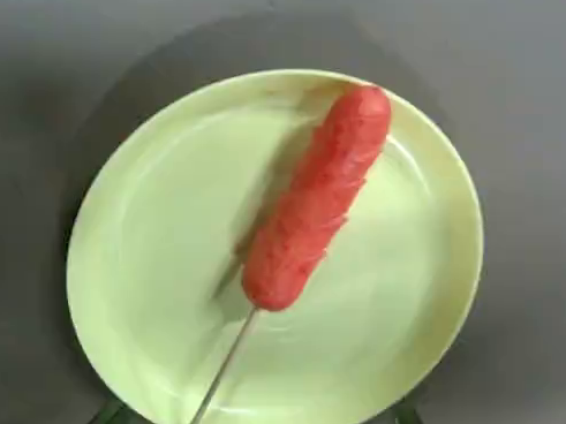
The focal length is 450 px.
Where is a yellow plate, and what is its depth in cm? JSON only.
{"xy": [157, 263], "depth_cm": 19.3}
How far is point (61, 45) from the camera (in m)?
0.15
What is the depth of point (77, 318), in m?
0.18
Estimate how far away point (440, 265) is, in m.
0.21
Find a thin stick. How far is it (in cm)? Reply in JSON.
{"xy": [220, 373], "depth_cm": 21.8}
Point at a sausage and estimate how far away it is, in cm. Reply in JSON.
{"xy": [319, 199], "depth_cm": 16.7}
